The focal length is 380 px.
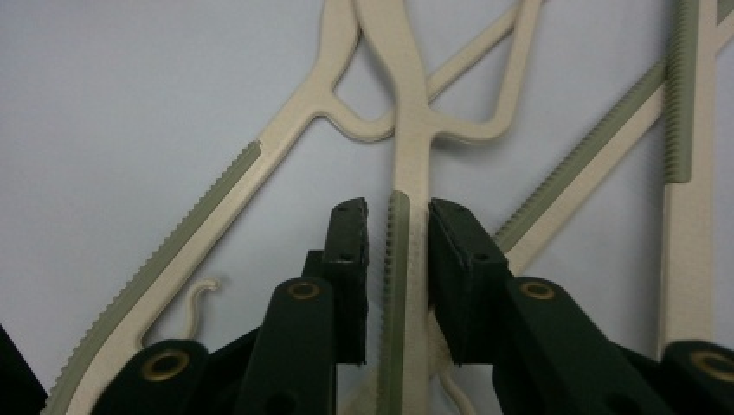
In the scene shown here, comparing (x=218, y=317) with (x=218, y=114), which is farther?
(x=218, y=114)

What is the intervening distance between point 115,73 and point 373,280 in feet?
0.40

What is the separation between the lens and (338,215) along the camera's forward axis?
0.09 m

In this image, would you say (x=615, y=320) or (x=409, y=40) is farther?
(x=409, y=40)

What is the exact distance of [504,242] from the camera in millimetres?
108

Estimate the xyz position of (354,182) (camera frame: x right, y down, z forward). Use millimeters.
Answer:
(-4, -8, 119)

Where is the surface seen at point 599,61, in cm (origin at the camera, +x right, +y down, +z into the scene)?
(8.3, -5.2, 13.2)

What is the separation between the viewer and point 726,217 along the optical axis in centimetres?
11.3

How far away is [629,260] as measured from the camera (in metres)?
0.11

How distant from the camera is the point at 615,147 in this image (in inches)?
4.63

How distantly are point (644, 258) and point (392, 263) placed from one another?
0.260 feet

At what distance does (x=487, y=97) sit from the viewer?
128 millimetres

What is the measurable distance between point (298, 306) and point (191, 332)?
0.06 meters

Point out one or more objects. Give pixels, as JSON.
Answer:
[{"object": "cream hanger", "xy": [409, 130]}]

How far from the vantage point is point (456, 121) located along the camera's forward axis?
4.02 inches

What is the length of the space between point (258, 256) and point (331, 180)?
0.03m

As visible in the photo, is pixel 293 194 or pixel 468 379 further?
pixel 293 194

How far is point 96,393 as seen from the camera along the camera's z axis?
0.316 ft
